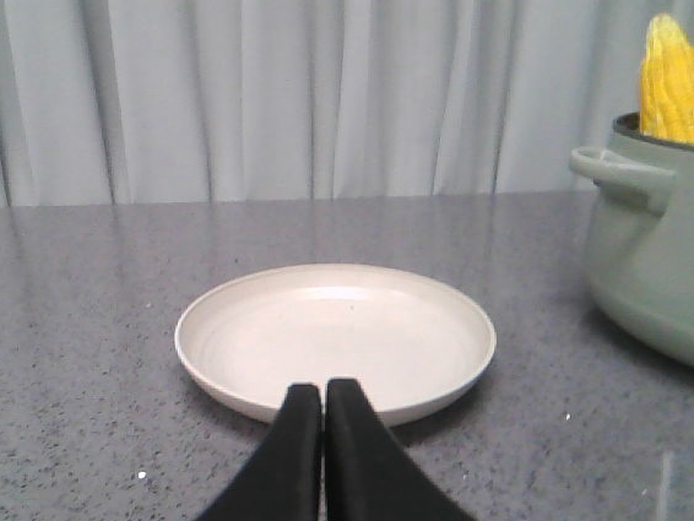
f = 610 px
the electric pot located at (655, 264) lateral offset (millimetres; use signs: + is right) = 202
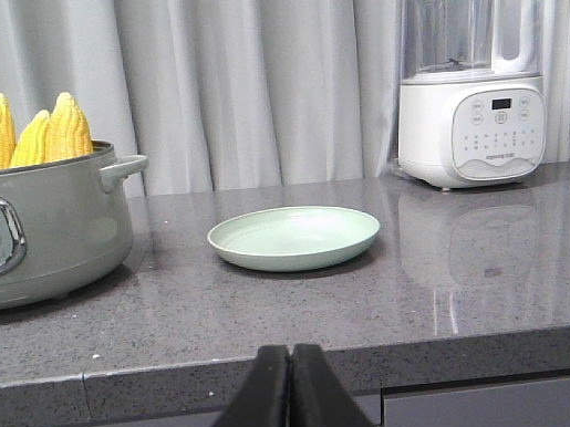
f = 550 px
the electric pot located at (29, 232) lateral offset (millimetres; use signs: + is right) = -231
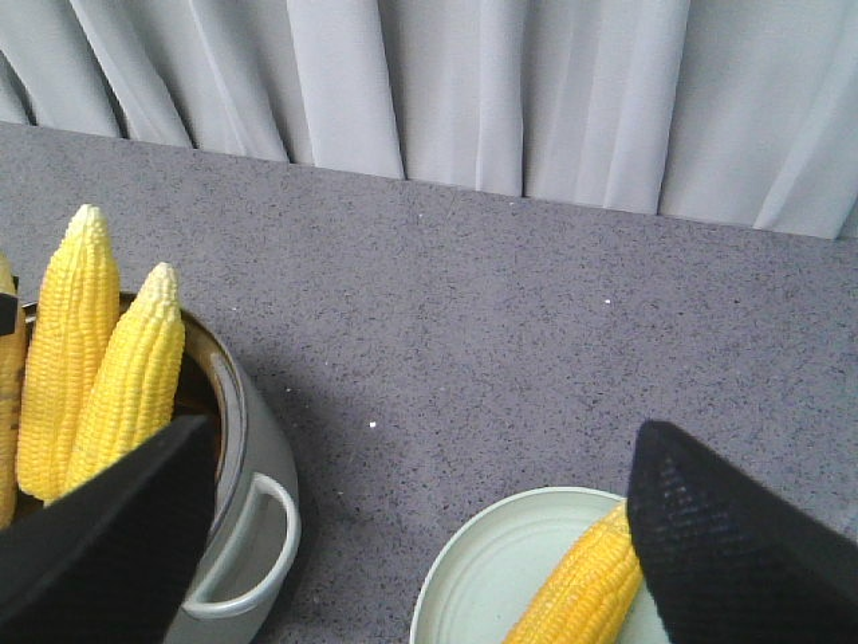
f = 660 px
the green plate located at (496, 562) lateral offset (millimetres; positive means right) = 46
